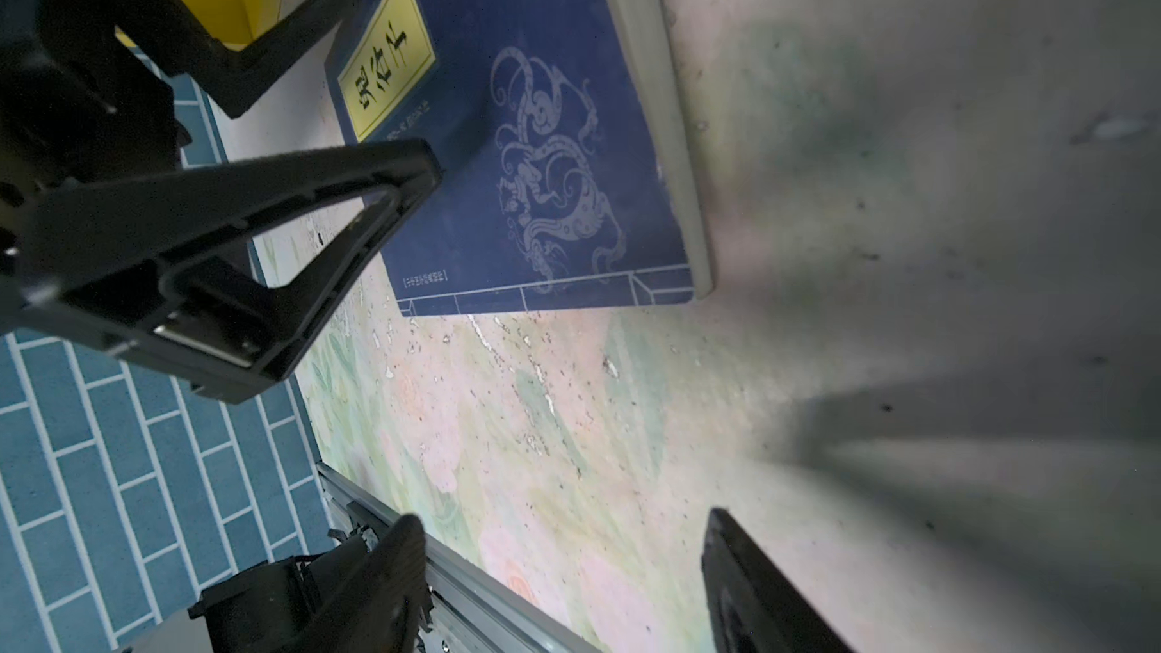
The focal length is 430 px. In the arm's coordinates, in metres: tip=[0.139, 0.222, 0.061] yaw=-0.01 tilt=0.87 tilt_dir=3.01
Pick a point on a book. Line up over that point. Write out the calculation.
Book: pixel (501, 51)
Where the gripper would land: (685, 430)
Error right in the picture ≈ -0.062 m
Error up in the picture ≈ 0.095 m
Picture right, in the arm's axes = (cos(yaw), sin(yaw)) = (cos(-0.01), sin(-0.01)) = (1.000, -0.010)
Picture up, in the arm's axes = (-sin(yaw), cos(yaw)) = (0.010, 1.000)
Move = error right × picture right + error up × picture up = -0.062 × (1.000, -0.010) + 0.095 × (0.010, 1.000) = (-0.061, 0.096) m
Goal = tip + move = (0.139, 0.222) + (-0.061, 0.096) = (0.078, 0.318) m
Distance to move = √((-0.061)² + 0.096²) = 0.114 m
Lined up before moving (within 0.02 m)? 0.114 ≥ 0.02, so no
